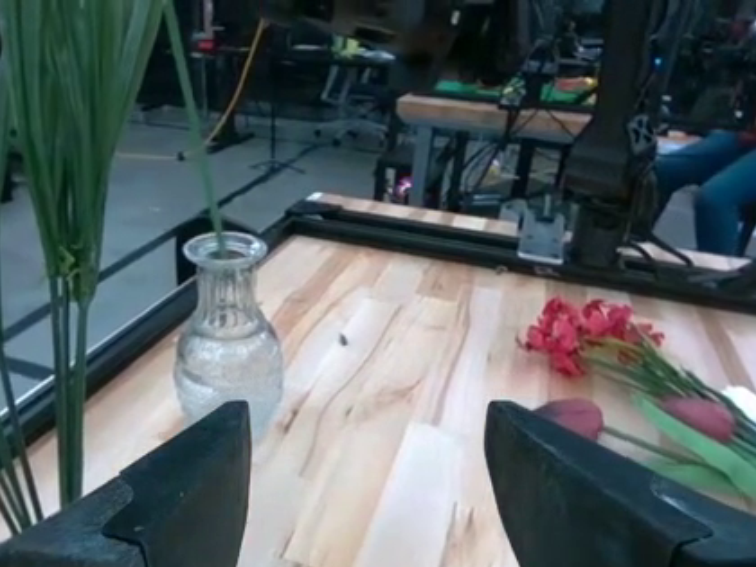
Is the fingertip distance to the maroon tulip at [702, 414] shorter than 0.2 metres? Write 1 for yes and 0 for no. 0
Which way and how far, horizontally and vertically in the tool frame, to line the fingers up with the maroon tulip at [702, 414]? right: 0.269 metres and down: 0.145 metres
